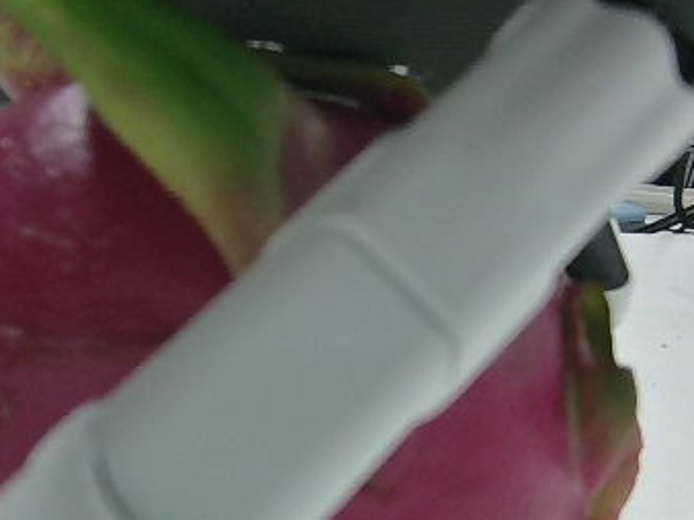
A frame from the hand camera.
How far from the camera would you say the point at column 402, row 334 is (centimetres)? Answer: The depth is 6.6 centimetres.
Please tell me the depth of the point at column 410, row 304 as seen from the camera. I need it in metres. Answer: Estimated at 0.066 metres.
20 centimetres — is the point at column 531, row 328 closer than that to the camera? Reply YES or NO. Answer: YES
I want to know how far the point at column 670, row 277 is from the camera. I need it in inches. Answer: The depth is 19.9 inches.
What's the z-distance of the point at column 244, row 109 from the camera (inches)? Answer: I'd say 3.2 inches.
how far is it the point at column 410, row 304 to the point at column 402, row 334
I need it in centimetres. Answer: Approximately 0.2 centimetres.
